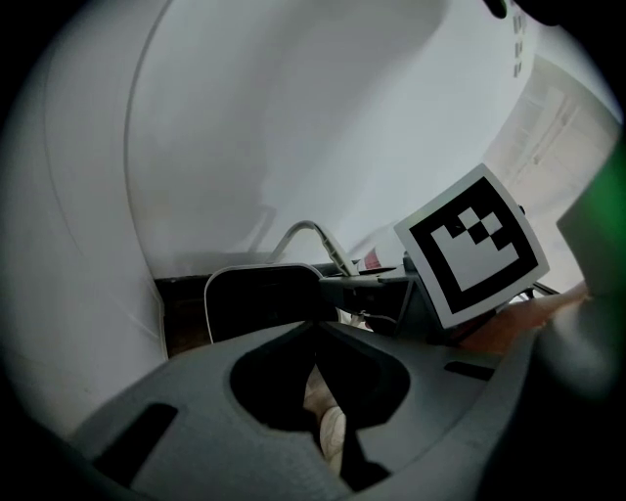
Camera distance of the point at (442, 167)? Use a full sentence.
The distance from the camera to the point at (442, 167) is 39.9 cm.
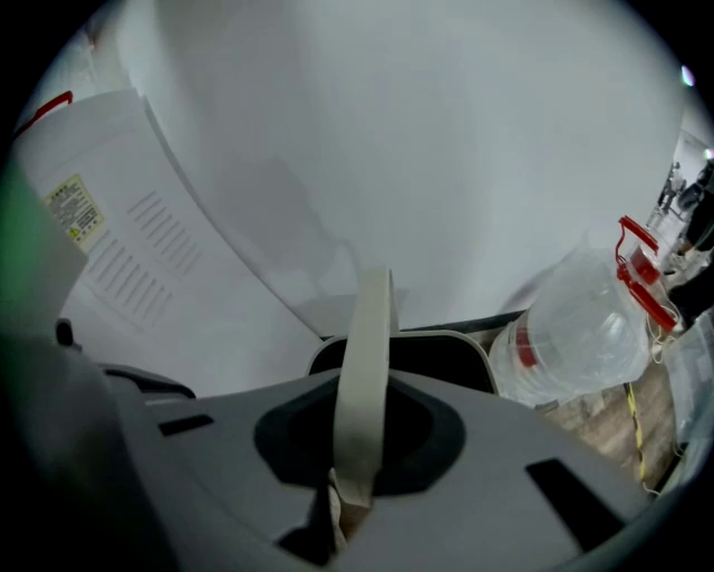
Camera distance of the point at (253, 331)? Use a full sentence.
The distance from the camera to the point at (253, 331) is 29.6 cm.
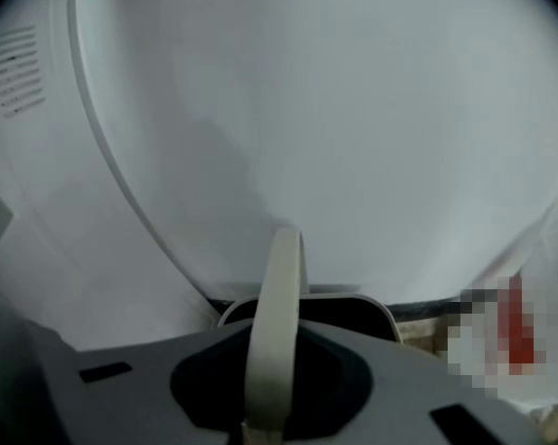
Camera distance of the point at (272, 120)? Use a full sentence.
The distance from the camera to the point at (272, 120) is 12.0 cm.
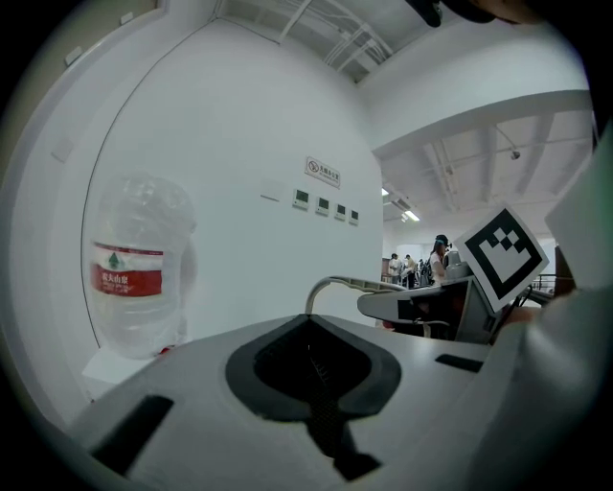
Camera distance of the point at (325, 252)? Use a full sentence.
The distance from the camera to the point at (325, 252) is 77.4 cm.
